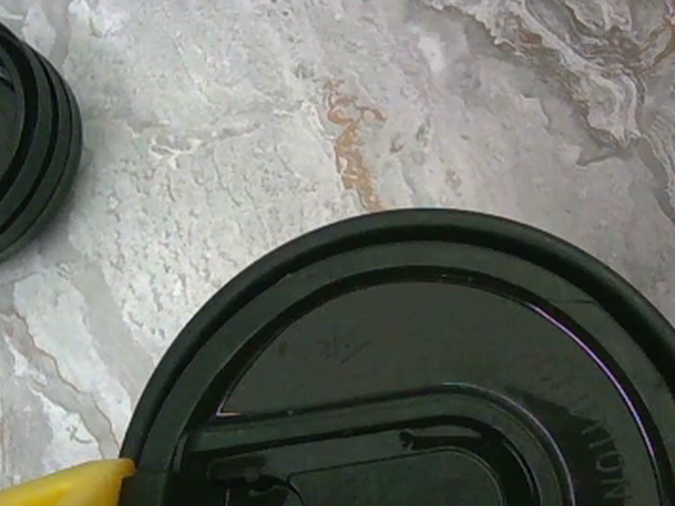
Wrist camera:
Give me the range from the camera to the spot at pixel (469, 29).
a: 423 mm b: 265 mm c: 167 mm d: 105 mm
b
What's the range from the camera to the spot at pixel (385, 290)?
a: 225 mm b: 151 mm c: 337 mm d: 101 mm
d
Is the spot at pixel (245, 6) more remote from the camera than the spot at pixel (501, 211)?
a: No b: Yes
b
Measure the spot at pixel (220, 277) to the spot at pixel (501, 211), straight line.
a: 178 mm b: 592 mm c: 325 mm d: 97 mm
d
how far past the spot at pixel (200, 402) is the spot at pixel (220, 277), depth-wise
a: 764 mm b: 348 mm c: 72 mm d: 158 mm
d
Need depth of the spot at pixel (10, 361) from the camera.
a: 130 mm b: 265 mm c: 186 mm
b
